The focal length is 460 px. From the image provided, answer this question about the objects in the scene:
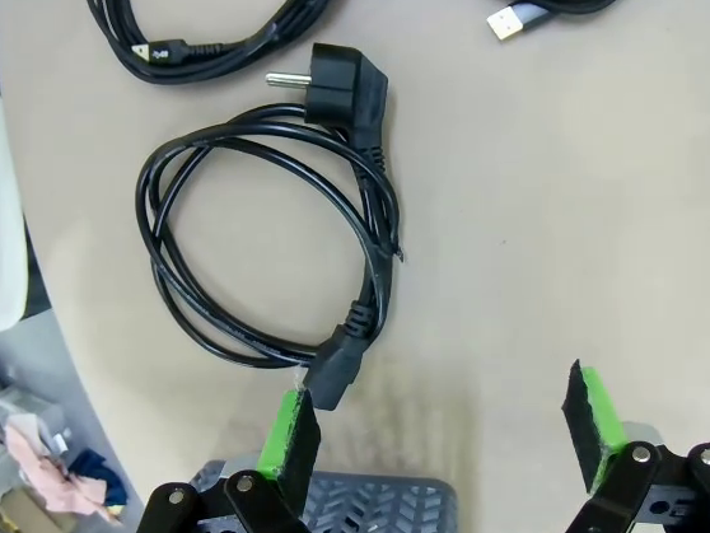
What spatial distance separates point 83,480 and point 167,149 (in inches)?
94.35

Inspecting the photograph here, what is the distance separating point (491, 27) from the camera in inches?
7.18

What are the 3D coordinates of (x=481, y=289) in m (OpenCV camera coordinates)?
(0.065, 0.012, 0.231)

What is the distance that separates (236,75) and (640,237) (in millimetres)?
224

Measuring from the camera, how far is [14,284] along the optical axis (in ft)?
1.096

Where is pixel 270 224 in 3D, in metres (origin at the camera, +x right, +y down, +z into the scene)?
(-0.046, -0.023, 0.249)

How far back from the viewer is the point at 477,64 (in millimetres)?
195

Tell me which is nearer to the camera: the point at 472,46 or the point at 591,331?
the point at 472,46

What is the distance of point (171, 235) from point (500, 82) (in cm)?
20.4

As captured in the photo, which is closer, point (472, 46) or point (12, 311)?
point (472, 46)

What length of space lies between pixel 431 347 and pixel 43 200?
296 millimetres

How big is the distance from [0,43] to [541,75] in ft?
1.252

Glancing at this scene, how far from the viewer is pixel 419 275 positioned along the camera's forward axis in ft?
0.780

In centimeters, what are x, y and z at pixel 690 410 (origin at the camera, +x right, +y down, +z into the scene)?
(20.7, 8.8, 22.1)

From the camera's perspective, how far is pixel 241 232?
25.6 cm

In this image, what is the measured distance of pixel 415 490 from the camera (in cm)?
27.6

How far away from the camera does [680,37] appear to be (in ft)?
0.529

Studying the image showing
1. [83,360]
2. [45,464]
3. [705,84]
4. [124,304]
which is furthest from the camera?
[45,464]

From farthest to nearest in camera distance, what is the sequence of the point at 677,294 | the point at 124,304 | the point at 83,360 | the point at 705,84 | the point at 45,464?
the point at 45,464 → the point at 83,360 → the point at 124,304 → the point at 677,294 → the point at 705,84

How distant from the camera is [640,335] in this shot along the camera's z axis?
8.52 inches

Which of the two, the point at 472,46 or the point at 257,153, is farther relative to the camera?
the point at 257,153

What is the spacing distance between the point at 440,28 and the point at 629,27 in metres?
0.092

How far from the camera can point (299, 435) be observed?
121 millimetres
